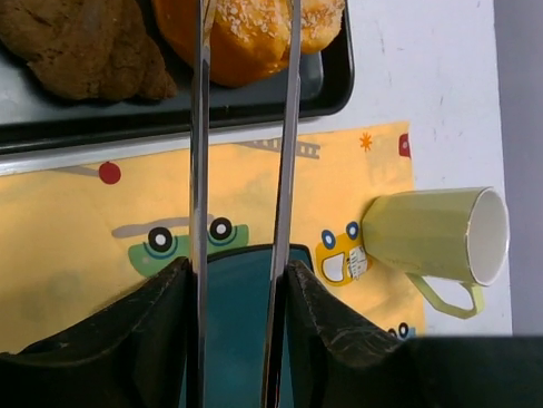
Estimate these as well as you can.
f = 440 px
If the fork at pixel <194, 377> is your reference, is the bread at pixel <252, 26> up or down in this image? Up.
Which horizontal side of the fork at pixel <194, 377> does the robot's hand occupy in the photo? Right.
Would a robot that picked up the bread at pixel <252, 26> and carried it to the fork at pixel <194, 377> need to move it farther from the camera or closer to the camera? Closer.
